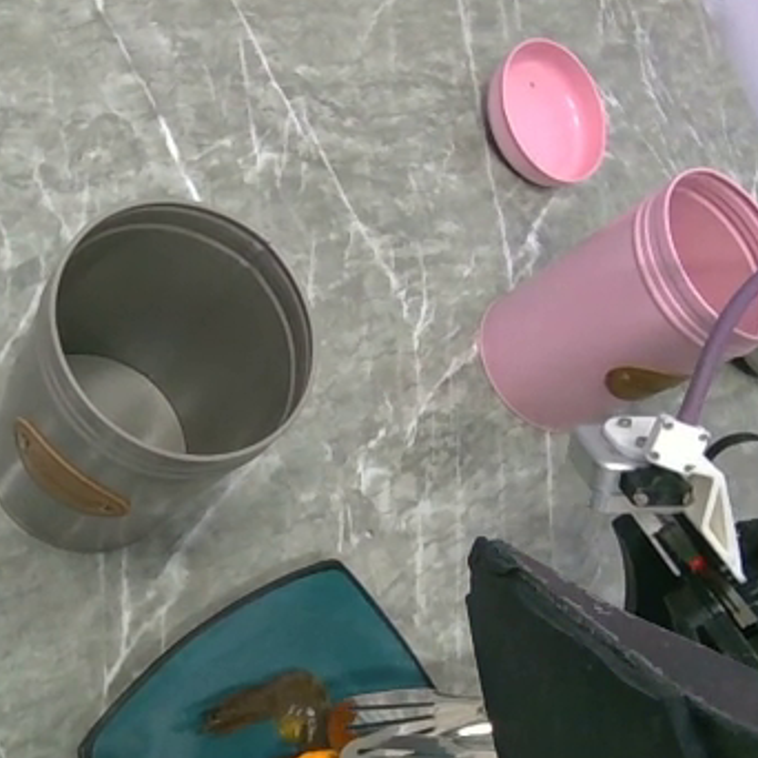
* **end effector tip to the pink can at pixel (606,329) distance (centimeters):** 41.6
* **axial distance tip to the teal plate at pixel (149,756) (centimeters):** 6.3
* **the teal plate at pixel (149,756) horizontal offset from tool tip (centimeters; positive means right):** -4.2
